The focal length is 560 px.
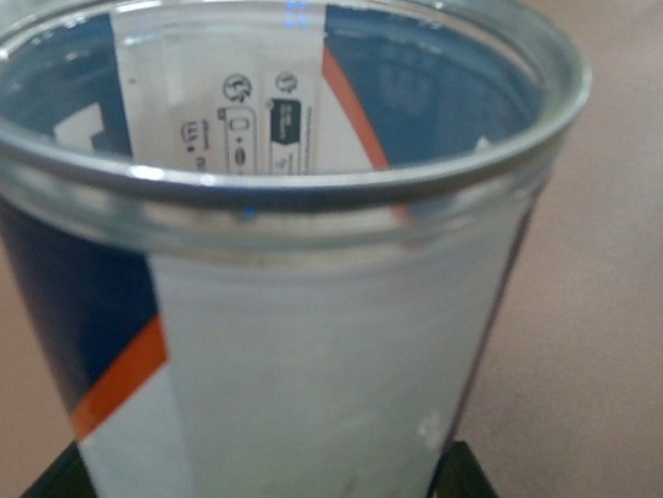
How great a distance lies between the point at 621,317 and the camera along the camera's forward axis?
343 mm

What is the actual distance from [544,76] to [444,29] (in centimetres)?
2.9

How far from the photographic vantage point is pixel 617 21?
2.829ft

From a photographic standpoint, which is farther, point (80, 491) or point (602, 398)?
point (602, 398)

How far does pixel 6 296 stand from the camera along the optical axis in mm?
318

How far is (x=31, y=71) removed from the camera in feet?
0.37

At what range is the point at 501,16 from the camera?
121 millimetres

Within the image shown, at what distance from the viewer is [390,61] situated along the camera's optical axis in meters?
0.14

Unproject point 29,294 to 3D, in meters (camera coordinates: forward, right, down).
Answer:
(0.085, -0.047, 0.007)

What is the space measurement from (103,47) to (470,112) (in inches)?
3.32

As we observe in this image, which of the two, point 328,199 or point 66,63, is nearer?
point 328,199

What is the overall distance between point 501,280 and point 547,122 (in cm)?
4.9

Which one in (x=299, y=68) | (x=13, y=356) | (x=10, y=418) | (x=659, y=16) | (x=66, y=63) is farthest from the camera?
(x=659, y=16)

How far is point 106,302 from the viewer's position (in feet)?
0.24

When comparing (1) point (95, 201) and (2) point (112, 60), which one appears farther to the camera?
(2) point (112, 60)

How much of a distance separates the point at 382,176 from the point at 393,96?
0.08m

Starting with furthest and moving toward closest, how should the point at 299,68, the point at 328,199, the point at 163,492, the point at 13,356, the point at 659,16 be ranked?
the point at 659,16
the point at 13,356
the point at 299,68
the point at 163,492
the point at 328,199

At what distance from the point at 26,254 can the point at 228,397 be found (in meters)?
0.04

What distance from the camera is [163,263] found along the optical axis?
0.224 ft

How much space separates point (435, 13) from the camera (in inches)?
5.05

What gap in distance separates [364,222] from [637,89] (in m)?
0.69

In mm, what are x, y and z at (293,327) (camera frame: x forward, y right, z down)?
(77, -5, 11)

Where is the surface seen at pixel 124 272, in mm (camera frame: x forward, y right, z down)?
(73, -27, 3)
